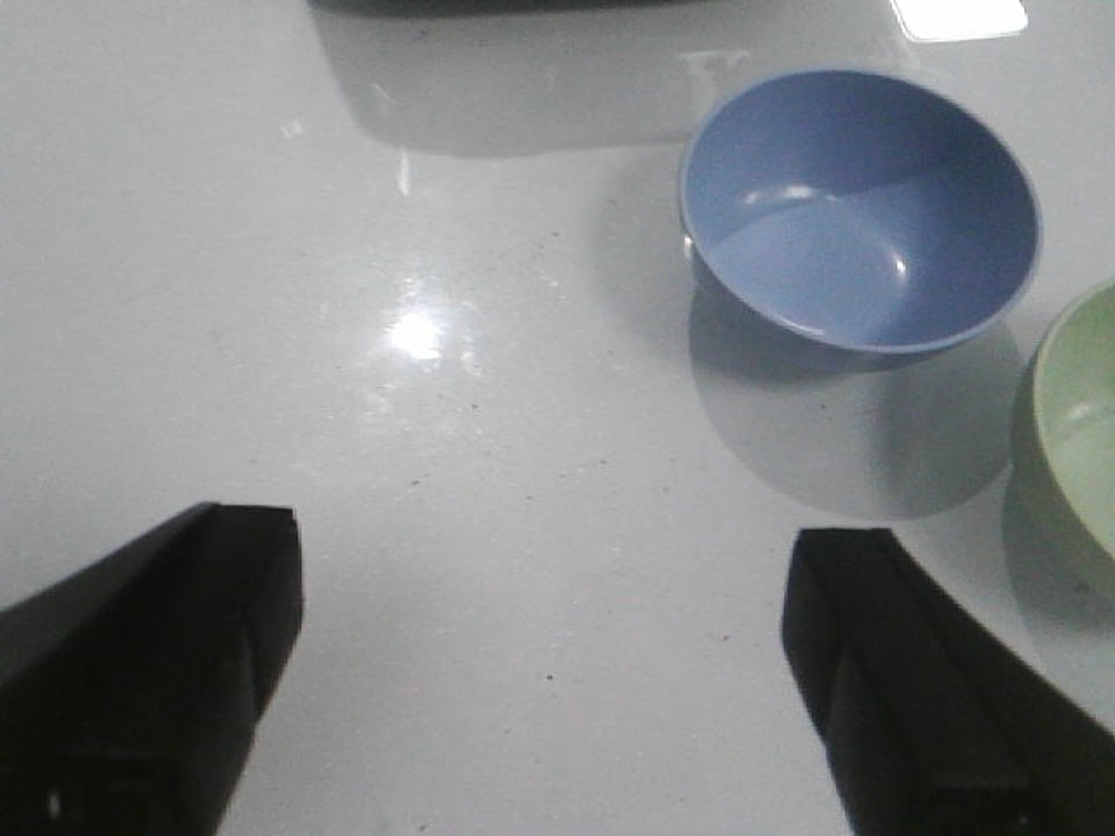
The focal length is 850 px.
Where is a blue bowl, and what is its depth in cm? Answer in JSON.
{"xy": [854, 208], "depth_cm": 37.8}
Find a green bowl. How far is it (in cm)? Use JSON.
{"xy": [1082, 465], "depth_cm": 32.0}
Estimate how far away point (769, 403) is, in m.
0.341
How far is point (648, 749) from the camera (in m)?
0.283
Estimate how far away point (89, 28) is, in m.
0.423
